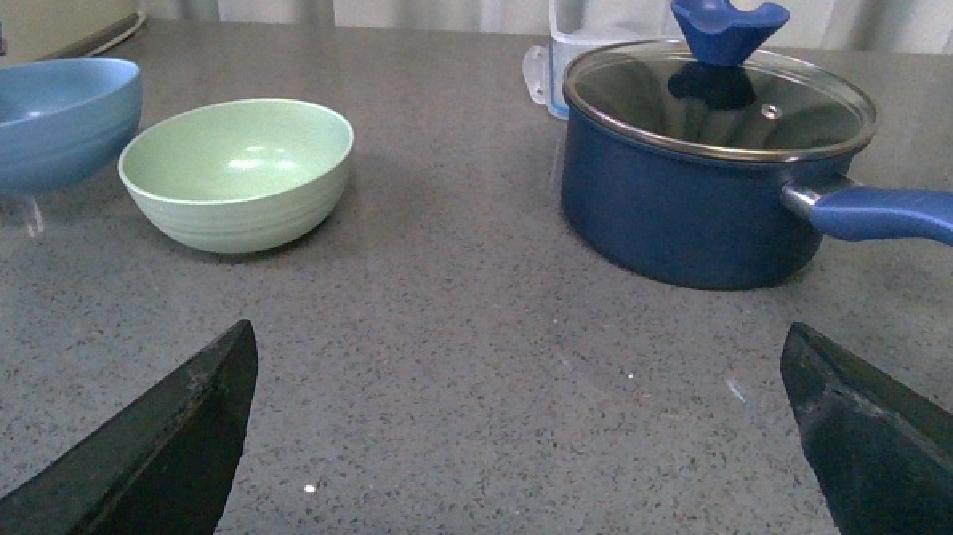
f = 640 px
Operator: Lateral shift needed to align the end effector with the green bowl at 237,172?
1. left 15.9 cm 2. right 15.9 cm
Robot: 1. left 15.9 cm
Operator: After a 46 cm push forward along its pointing axis, is the end effector still shy of the dark navy pot at 710,178?
1. Yes 2. No
Robot: 2. No
Operator: How far is the fingertip position from the blue bowl at 40,120?
1. 62.7 cm 2. 113.1 cm 3. 34.8 cm
Robot: 3. 34.8 cm
Operator: What is the remaining forward travel for the fingers to reach the green bowl at 237,172?
1. 6.8 cm 2. 31.2 cm 3. 14.5 cm
Robot: 2. 31.2 cm
